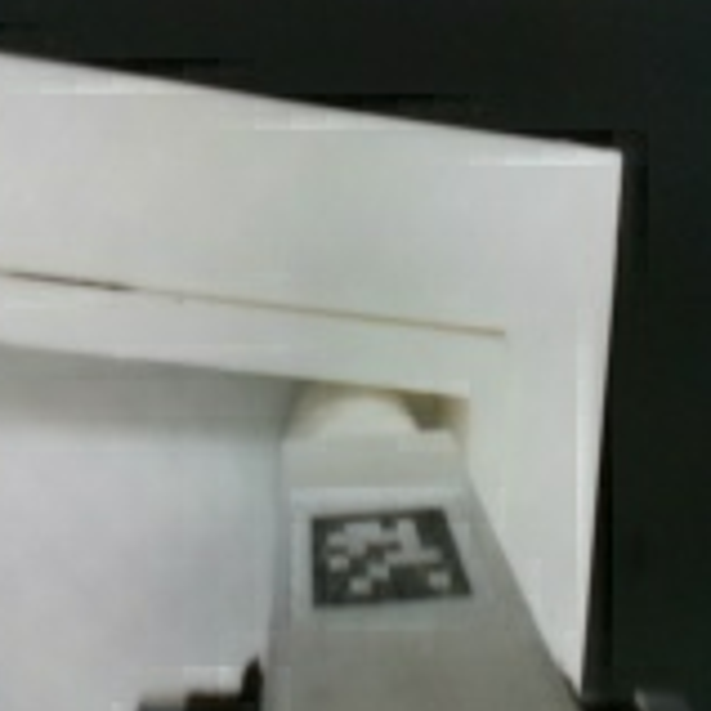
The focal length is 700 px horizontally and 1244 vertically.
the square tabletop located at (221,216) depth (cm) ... 12.6
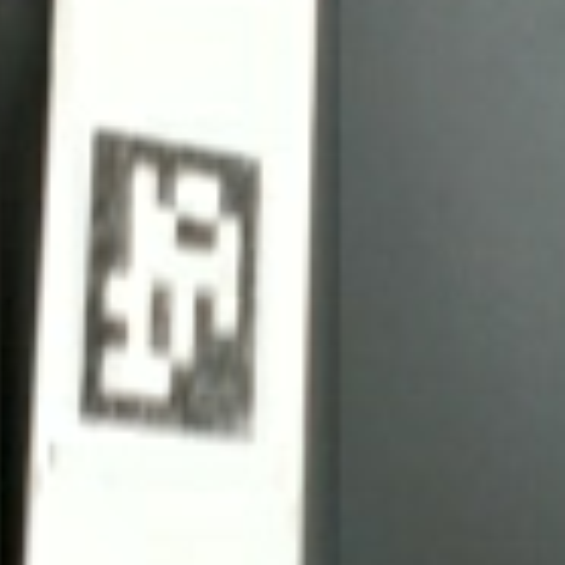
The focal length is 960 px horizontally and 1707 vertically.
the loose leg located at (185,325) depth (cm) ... 10.6
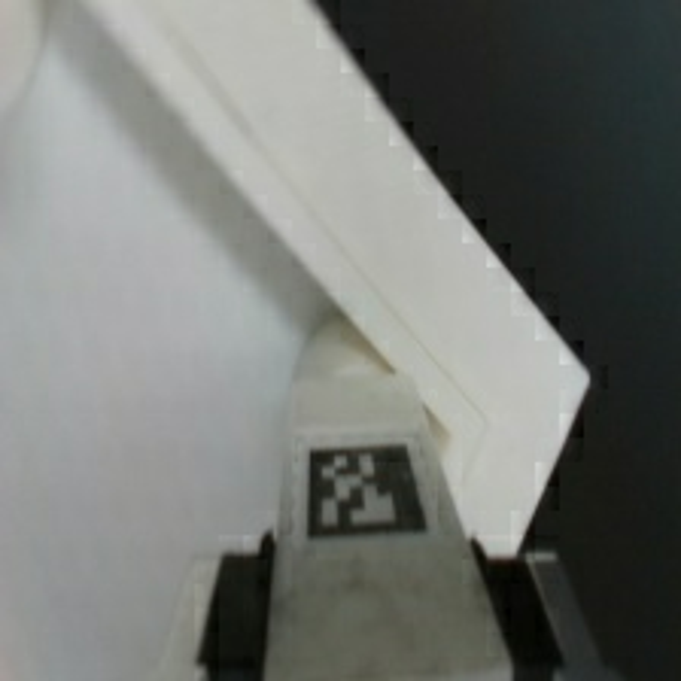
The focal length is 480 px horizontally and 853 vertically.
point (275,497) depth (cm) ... 15.3
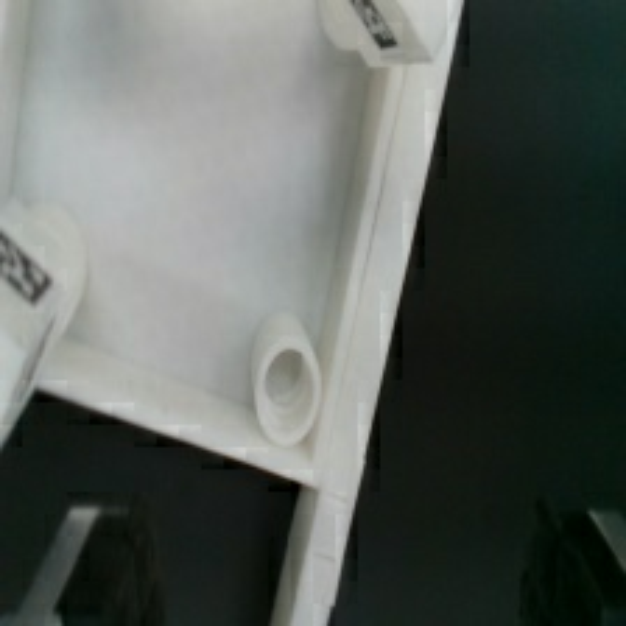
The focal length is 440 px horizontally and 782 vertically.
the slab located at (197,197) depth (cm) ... 22.2
